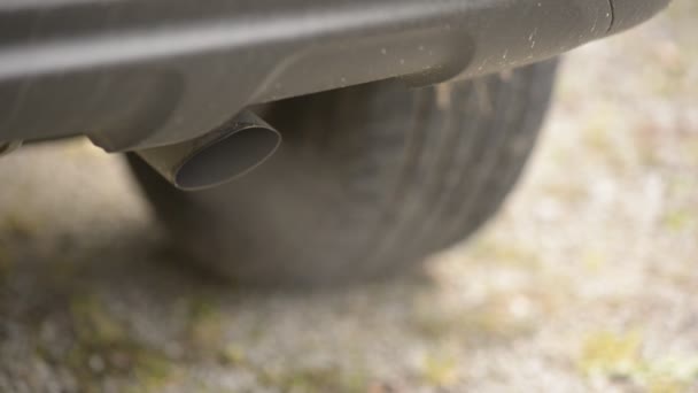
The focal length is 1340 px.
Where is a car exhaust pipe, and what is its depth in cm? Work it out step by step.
Location: (216, 154)
Edge pixels: (157, 171), (280, 135)
Size in the image = √((280 - 157)² + (171 - 135)²) = 128 px
Physical size ≈ 6.9 cm
Distance = focal length × physical size / size in the image = 1340 × 6.9 / 128 = 72.2 cm
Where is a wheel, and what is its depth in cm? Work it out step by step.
Location: (363, 178)
Edge pixels: (177, 244), (545, 109)
Size in the image = √((545 - 177)² + (244 - 109)²) = 392 px
Physical size ≈ 29.2 cm
Distance = focal length × physical size / size in the image = 1340 × 29.2 / 392 = 99.8 cm
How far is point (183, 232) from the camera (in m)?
1.082
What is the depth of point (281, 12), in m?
0.648
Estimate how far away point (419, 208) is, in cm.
100.4
